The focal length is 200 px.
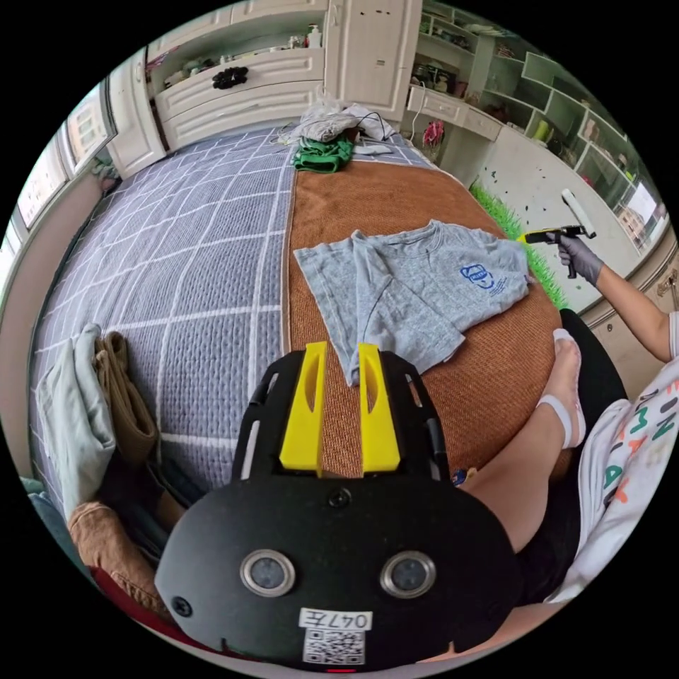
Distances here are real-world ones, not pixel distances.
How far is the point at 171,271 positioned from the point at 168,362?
1.311ft

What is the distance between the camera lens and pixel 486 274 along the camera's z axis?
63.5 cm

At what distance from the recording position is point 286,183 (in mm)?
817

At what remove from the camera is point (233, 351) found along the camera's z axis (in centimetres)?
48.3

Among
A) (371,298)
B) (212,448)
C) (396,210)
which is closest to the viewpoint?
(212,448)

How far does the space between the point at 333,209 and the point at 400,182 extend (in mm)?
564

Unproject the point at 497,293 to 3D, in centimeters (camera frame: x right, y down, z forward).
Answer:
(56.5, -19.6, 57.9)

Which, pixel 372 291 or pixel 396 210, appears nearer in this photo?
pixel 372 291

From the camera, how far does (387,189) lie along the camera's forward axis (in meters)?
0.861

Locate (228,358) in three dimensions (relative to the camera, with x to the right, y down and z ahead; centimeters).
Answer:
(-30.1, 3.2, 47.6)

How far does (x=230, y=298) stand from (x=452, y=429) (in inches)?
28.46

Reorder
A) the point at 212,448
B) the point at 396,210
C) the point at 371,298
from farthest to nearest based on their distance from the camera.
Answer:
the point at 396,210
the point at 371,298
the point at 212,448

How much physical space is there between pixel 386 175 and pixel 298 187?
56.3cm

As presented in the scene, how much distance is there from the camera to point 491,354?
0.512 meters

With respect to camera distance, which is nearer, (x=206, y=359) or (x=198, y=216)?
(x=206, y=359)

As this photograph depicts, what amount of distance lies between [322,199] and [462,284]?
28.12 inches

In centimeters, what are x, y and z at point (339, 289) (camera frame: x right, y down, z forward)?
(-1.0, -16.3, 55.1)

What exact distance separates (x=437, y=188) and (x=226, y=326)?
1.380 meters

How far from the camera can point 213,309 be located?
529 millimetres

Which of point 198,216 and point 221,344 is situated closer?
point 221,344

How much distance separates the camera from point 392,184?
2.915ft

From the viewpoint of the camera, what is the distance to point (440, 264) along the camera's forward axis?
642 millimetres

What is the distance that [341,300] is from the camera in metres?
0.541
